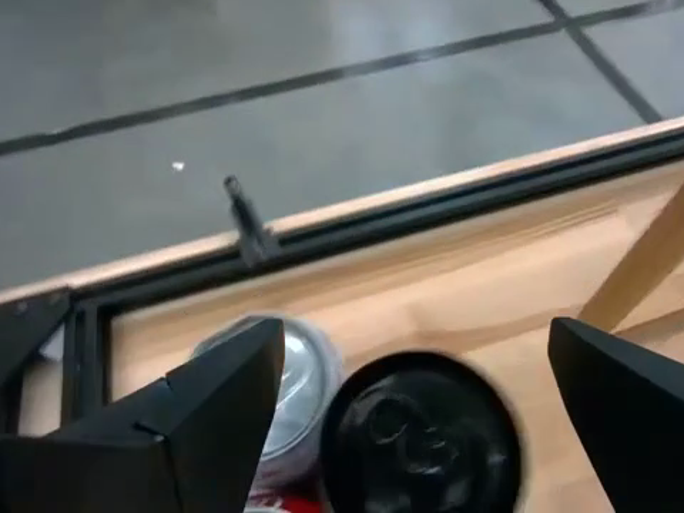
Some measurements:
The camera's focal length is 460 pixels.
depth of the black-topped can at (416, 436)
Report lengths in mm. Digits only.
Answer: 132
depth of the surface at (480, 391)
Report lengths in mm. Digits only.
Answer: 136
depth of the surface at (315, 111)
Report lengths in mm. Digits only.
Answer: 1654
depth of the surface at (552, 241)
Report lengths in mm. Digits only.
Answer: 326
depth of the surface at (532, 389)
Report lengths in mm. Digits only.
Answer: 272
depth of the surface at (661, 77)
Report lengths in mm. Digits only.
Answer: 1604
